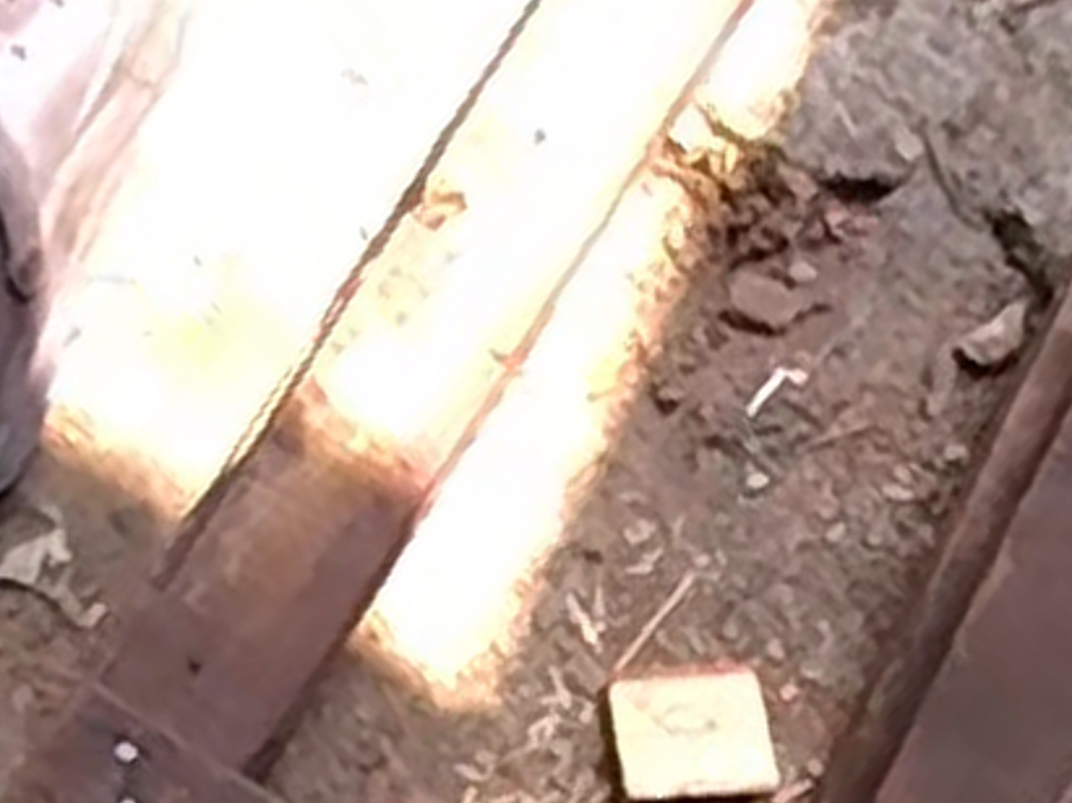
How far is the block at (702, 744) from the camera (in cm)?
77.7
